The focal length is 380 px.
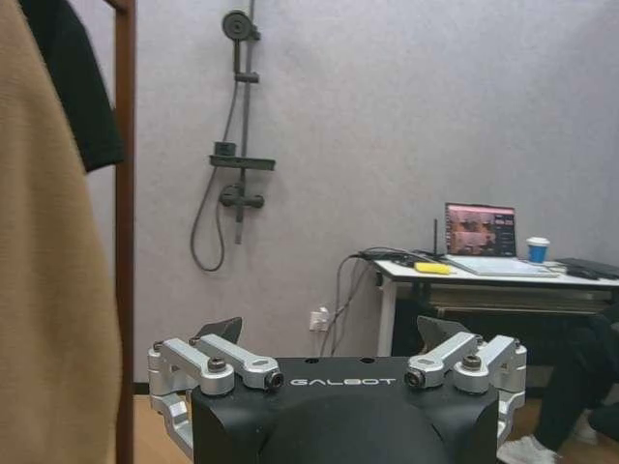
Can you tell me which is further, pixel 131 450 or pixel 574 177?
pixel 574 177

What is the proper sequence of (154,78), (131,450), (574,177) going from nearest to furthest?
1. (131,450)
2. (154,78)
3. (574,177)

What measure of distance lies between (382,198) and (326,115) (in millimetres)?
462

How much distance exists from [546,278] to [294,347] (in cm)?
111.4

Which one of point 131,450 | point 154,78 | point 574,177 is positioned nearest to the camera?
point 131,450

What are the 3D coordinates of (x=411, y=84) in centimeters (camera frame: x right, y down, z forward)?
(46.8, -69.8, 174.8)

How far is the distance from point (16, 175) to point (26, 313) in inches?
4.82

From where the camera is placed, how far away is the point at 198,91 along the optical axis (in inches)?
65.31

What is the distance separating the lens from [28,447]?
325mm

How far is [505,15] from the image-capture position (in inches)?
69.08

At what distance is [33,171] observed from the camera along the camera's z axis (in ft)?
1.121

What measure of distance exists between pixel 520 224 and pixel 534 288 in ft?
1.648

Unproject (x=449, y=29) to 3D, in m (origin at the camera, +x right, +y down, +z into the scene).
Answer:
(0.640, -0.949, 1.736)

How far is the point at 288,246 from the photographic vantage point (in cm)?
177.7

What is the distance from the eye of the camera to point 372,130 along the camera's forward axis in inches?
69.08

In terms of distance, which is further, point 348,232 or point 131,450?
point 348,232

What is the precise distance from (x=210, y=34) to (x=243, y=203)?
745 millimetres

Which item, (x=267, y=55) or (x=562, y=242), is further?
(x=562, y=242)

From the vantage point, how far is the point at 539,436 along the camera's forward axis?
143.0cm

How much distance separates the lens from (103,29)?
159.3 centimetres

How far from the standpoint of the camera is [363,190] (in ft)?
5.847

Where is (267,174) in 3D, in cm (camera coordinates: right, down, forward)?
(-19.4, -27.9, 173.0)

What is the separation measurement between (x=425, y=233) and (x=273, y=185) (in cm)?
76.2
